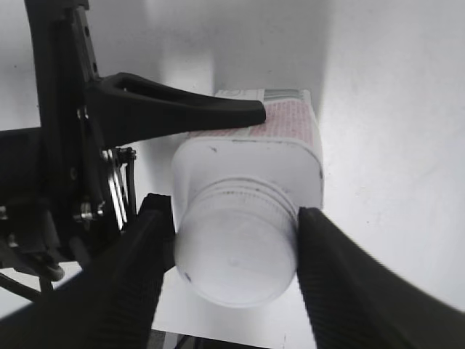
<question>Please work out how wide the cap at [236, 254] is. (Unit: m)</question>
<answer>0.03</answer>
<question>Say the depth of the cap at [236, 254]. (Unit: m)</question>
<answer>0.09</answer>
